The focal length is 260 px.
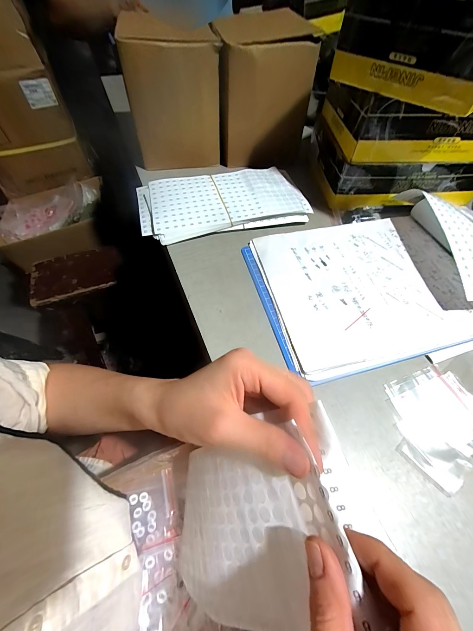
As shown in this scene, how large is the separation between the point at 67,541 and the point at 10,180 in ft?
3.420

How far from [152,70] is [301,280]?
13.22 inches

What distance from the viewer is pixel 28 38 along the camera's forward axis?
0.614m

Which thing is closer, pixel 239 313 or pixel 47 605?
pixel 47 605

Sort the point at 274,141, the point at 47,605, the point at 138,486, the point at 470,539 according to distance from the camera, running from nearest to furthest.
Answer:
the point at 47,605 → the point at 470,539 → the point at 138,486 → the point at 274,141

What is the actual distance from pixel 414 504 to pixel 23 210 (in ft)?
3.733

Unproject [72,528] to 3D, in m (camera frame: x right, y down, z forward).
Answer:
(-0.142, 0.183, 0.224)

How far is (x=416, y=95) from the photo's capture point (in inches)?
11.09

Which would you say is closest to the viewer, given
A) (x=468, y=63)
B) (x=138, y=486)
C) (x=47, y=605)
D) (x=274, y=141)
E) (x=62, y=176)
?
(x=47, y=605)

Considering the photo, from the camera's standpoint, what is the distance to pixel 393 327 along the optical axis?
0.996 ft

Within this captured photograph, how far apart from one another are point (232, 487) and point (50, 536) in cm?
14.9

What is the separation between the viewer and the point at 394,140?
0.343 metres

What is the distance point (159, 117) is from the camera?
0.458 m

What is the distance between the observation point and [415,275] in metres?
0.346

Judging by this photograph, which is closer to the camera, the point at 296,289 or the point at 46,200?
the point at 296,289

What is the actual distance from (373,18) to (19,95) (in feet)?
2.835

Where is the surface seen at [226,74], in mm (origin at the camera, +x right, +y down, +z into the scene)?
(-16, -367, 396)

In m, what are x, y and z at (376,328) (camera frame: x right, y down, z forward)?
(0.163, 0.015, 0.302)

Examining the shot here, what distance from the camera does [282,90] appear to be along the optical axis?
40.1 centimetres

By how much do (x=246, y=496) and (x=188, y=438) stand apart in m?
0.071

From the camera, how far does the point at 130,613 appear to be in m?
0.233

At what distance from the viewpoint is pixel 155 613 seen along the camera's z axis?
26.6 cm

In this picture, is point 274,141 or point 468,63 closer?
point 468,63
